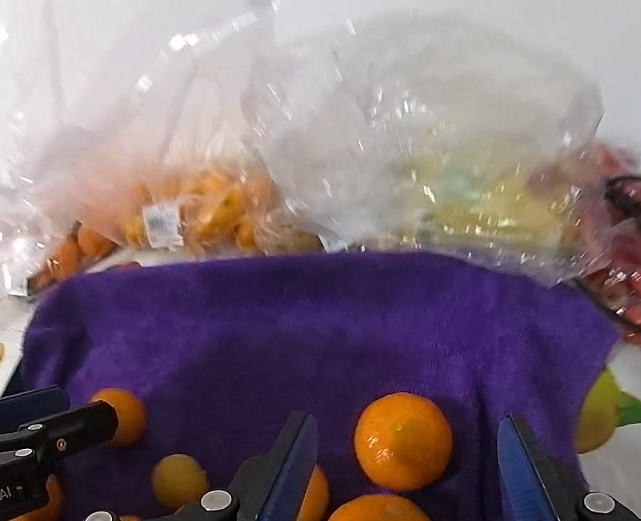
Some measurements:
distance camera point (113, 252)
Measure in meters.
0.39
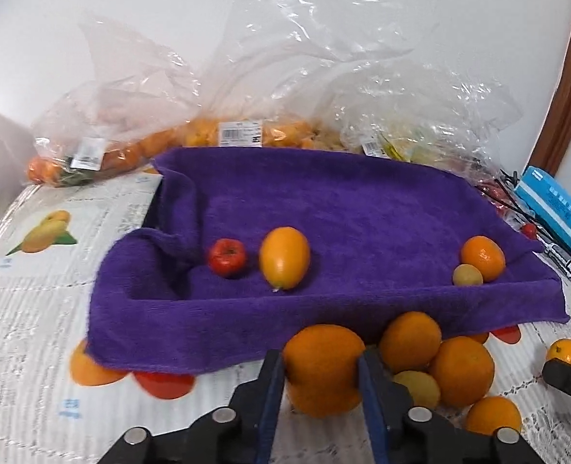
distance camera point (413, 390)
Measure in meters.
0.12
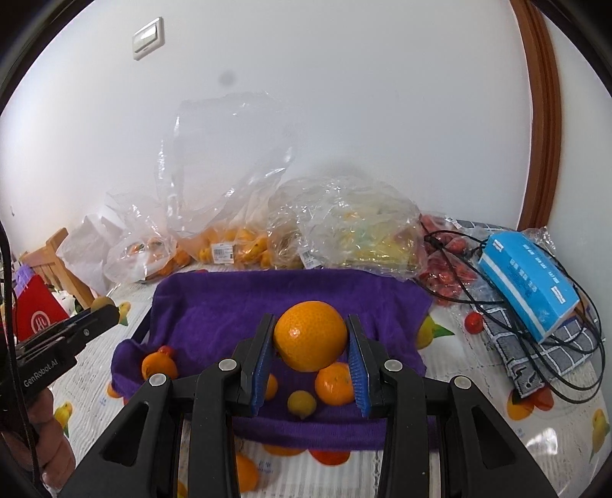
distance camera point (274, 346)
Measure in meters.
0.10
